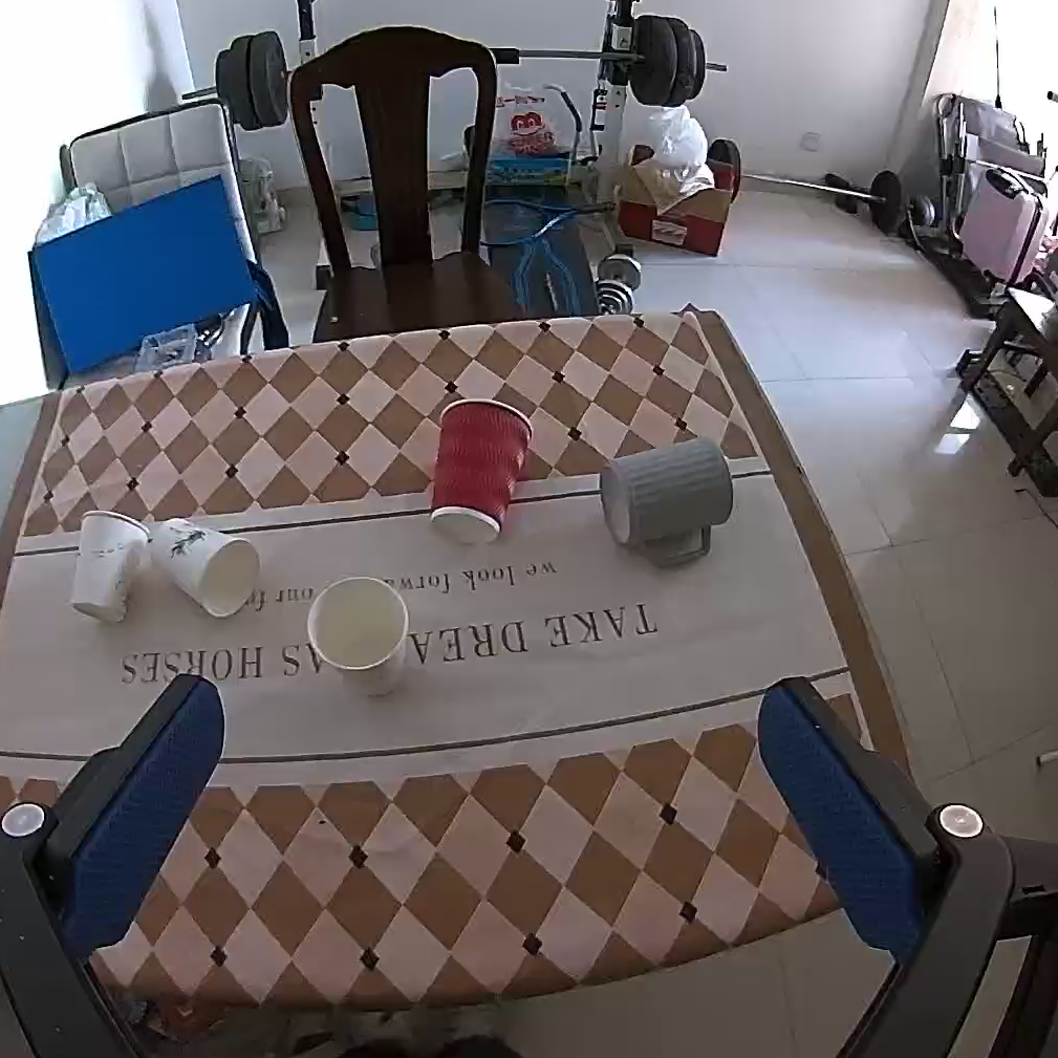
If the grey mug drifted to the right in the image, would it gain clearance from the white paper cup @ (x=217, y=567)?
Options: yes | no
yes
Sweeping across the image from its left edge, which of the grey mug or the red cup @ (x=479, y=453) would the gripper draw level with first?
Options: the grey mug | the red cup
the red cup
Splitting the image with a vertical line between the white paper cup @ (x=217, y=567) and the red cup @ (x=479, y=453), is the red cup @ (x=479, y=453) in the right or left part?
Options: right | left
right
